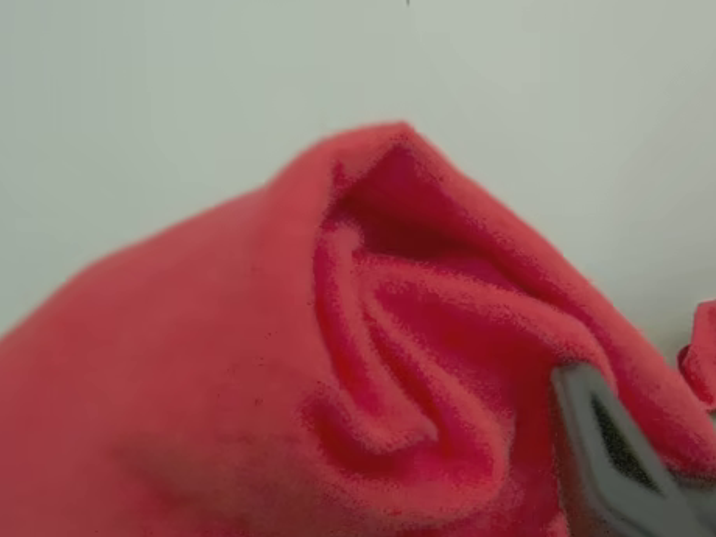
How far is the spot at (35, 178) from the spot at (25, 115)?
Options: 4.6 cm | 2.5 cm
4.6 cm
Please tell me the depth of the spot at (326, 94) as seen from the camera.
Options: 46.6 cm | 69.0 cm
69.0 cm
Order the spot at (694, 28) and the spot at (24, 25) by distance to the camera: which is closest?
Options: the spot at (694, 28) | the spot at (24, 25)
the spot at (24, 25)
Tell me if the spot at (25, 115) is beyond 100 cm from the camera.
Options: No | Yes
No
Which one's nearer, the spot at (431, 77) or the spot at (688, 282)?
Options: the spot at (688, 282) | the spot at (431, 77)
the spot at (431, 77)
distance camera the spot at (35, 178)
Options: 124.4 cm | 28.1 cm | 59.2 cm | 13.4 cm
59.2 cm
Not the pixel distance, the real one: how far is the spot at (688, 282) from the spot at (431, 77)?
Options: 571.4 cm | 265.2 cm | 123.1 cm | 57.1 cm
57.1 cm
